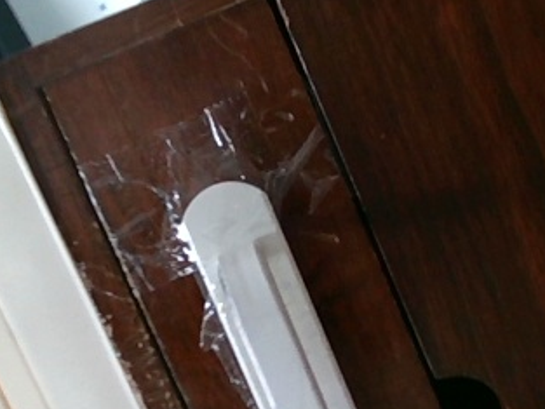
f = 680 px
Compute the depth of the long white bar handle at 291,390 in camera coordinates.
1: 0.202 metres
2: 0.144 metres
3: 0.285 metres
1
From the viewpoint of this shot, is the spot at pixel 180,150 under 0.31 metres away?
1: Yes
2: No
1
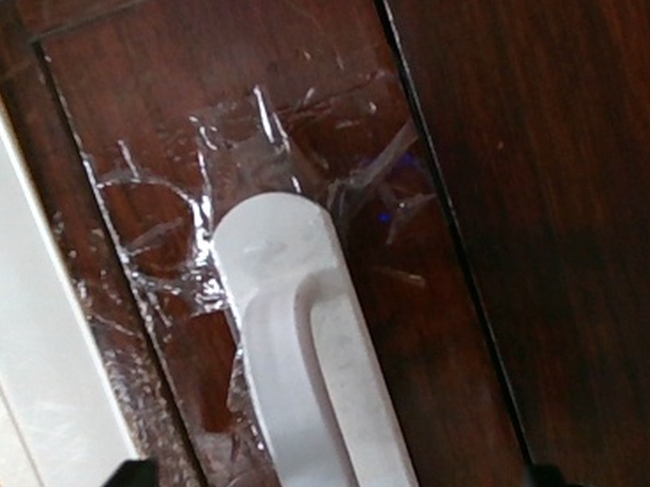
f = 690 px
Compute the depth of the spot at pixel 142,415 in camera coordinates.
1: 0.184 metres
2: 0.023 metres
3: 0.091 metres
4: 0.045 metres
1
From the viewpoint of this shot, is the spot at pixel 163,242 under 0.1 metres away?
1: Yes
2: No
2
